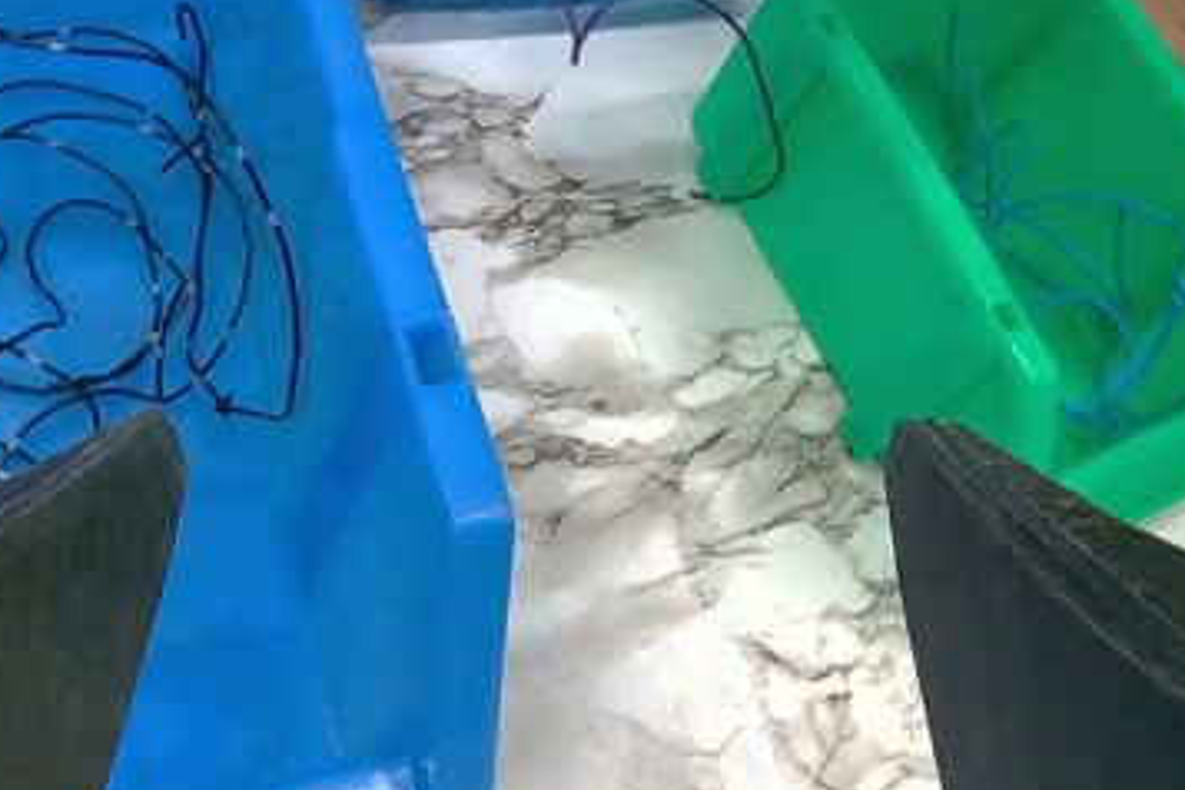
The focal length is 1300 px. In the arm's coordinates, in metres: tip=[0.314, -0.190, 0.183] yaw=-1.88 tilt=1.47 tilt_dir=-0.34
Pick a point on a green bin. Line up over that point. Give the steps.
Green bin: pixel (1020, 230)
Going straight down, the gripper lands at: (312, 778)
Error right in the picture: about 0.209 m
Error up in the picture: about 0.190 m
Picture right, in the arm's axes = (cos(yaw), sin(yaw)) = (cos(-1.88), sin(-1.88)) = (-0.304, -0.953)
Picture up, in the arm's axes = (-sin(yaw), cos(yaw)) = (0.953, -0.304)
Move = error right * picture right + error up * picture up = 0.209 * (-0.304, -0.953) + 0.190 * (0.953, -0.304) = (0.118, -0.257) m
Goal = tip + move = (0.314, -0.190) + (0.118, -0.257) = (0.432, -0.447) m
Distance to move = sqrt(0.118^2 + (-0.257)^2) = 0.283 m
Lined up already (within 0.02 m)? 0.283 >= 0.02, so no
